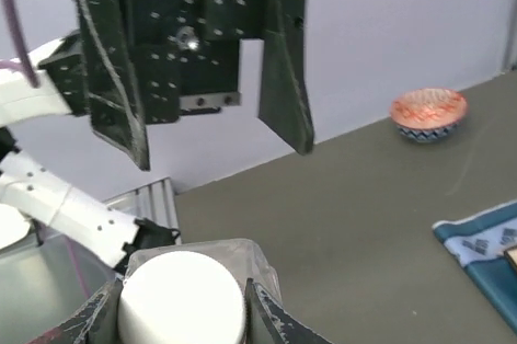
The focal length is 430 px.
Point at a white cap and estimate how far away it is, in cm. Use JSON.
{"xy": [182, 313], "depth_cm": 12.3}
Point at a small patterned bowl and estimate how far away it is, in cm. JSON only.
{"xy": [425, 114], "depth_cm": 74.9}
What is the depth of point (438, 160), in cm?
71.3
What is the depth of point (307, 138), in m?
0.240
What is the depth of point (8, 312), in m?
0.793
